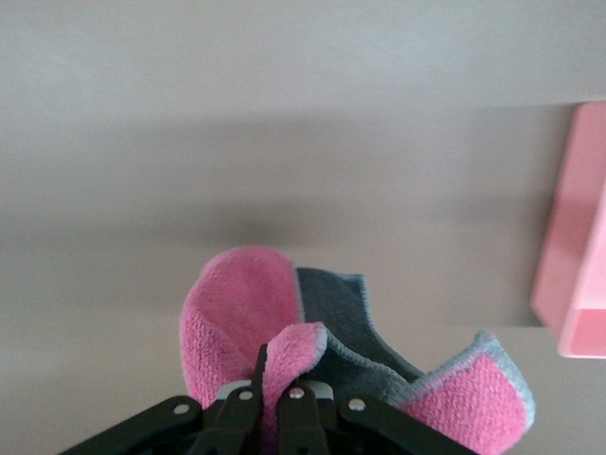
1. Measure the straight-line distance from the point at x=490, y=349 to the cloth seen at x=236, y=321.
It's about 11.7 cm.
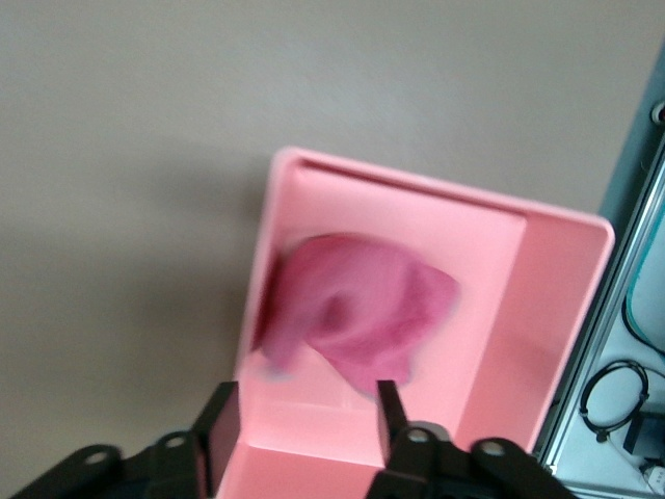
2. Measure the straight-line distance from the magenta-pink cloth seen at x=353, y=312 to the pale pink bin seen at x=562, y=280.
It's about 17.7 cm.
